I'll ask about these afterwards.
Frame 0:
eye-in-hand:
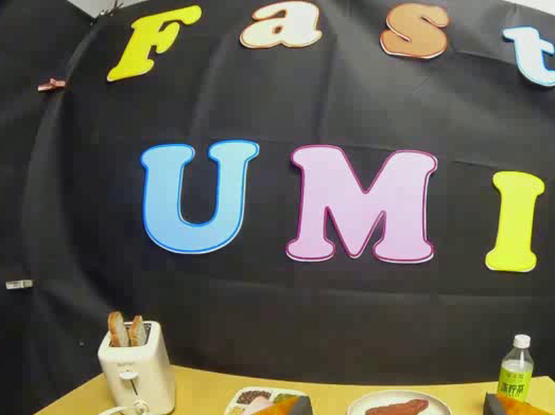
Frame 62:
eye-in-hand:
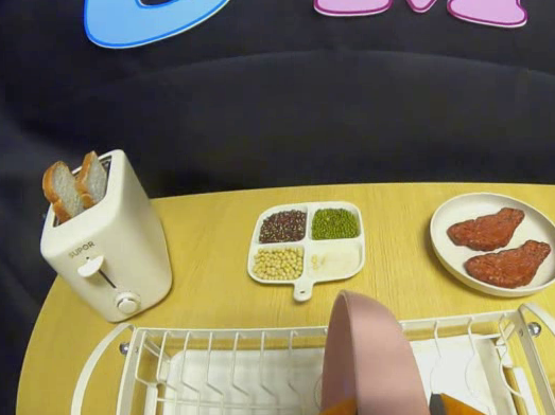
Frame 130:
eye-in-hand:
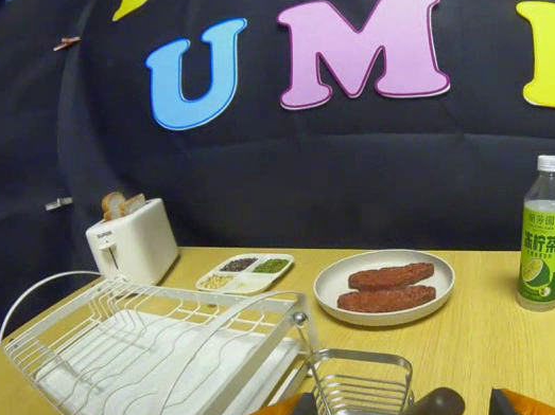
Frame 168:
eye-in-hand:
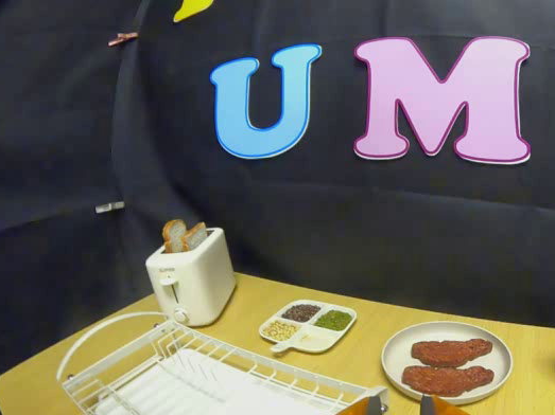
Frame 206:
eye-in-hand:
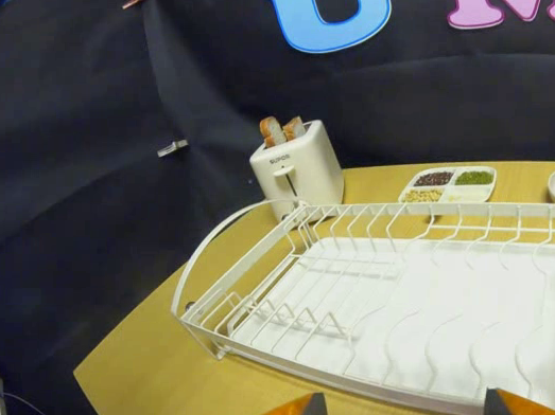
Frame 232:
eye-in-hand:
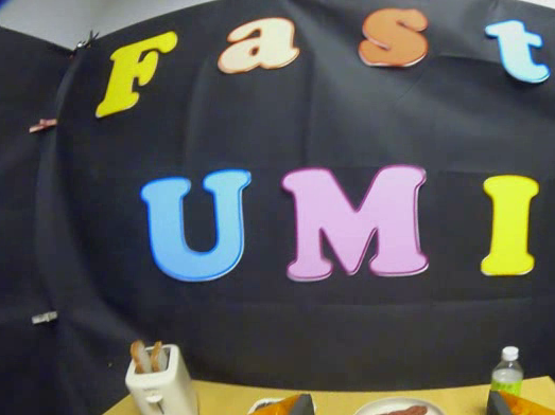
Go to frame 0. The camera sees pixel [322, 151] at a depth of 81.0 centimetres.
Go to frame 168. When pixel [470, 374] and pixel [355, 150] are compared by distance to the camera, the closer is pixel [470, 374].
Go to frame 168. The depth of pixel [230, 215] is 91.8 centimetres.
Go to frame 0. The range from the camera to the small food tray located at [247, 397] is 62.5 centimetres.
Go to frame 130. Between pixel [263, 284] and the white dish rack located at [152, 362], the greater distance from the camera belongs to pixel [263, 284].
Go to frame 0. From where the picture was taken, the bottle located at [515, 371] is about 41.6 centimetres away.
